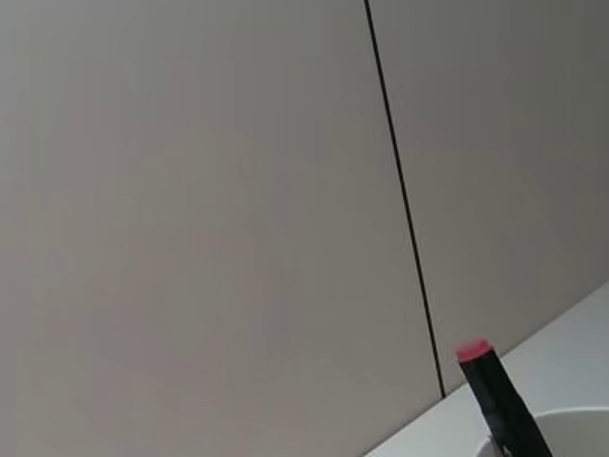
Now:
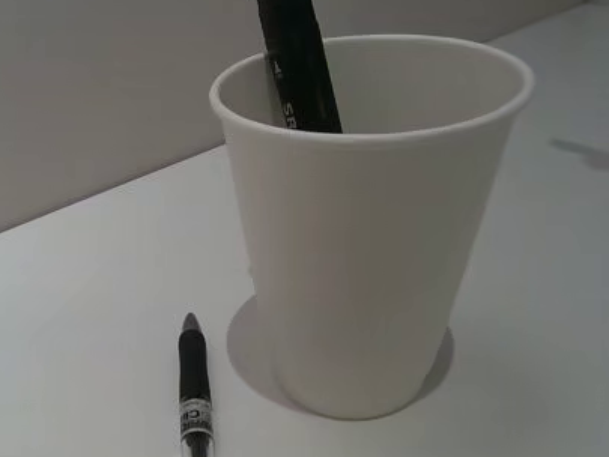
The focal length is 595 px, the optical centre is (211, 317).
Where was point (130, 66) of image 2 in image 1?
[318, 396]
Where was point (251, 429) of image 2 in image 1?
out of view
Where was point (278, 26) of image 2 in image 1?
[505, 424]
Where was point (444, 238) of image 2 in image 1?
out of view
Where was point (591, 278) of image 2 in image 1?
out of view
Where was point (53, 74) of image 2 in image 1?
[265, 418]
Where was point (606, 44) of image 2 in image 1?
out of view
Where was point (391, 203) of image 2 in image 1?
out of view
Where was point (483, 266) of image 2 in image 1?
out of view
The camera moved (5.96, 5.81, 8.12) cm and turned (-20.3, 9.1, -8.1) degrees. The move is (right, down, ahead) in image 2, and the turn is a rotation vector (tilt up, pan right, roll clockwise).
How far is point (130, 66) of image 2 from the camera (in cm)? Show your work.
Same point in image 1: (318, 396)
Lens distortion: small
Corrected for the turn = (318, 396) rotated by (20.3, -9.1, 8.1) degrees = (225, 191)
Parallax in y = 191 − 66 = 125 px
Pixels from centre = 191 − 317 = -126 px
Depth = (focal length × move down − pixels from centre × move ahead) ÷ parallax = (595 × 5.81 − (-126) × 8.12) ÷ 125 = (3456.95 − (-1023.12)) ÷ 125 = 4480.07 ÷ 125 = 35.8 cm
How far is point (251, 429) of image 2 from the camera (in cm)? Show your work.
Same point in image 1: out of view, so can't triangulate
Depth ≈ 22.2 cm
